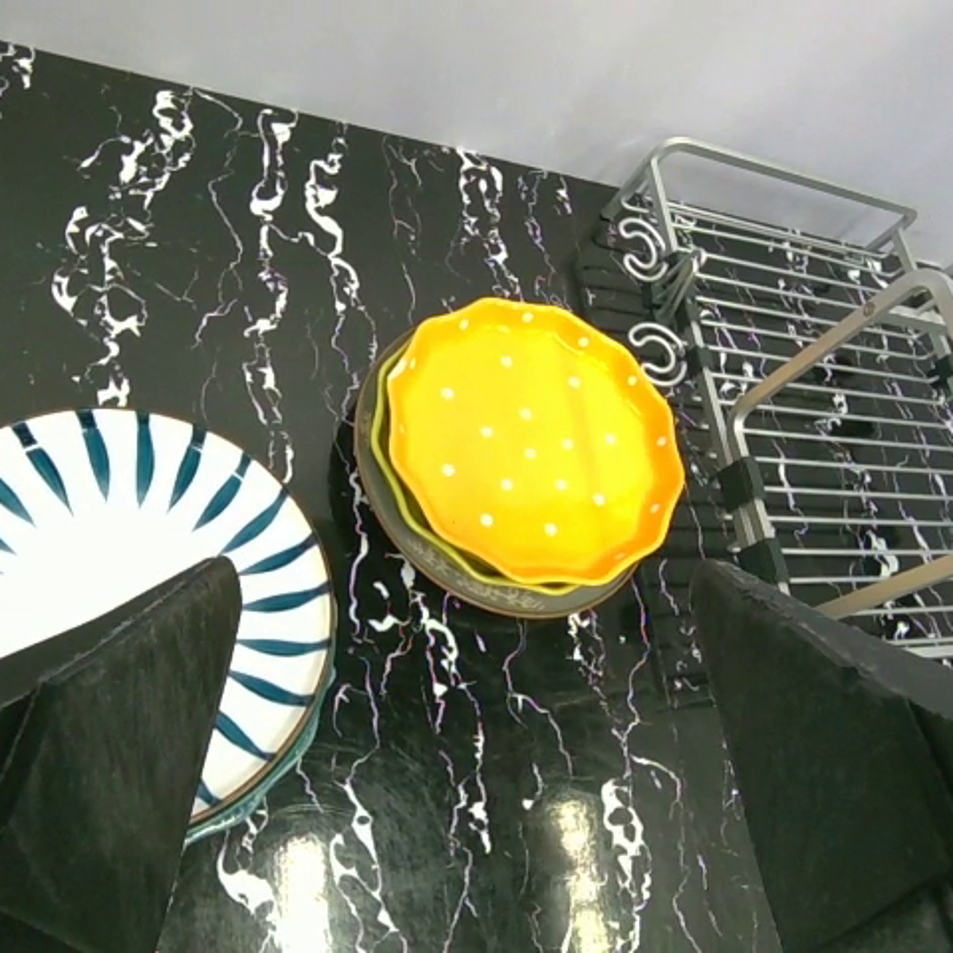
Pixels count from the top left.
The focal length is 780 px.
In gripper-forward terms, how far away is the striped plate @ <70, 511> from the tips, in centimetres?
14.4
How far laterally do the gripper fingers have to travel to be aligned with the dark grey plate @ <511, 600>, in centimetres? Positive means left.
-1.8
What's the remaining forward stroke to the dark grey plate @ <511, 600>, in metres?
0.160
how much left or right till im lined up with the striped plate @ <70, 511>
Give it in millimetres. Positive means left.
+195
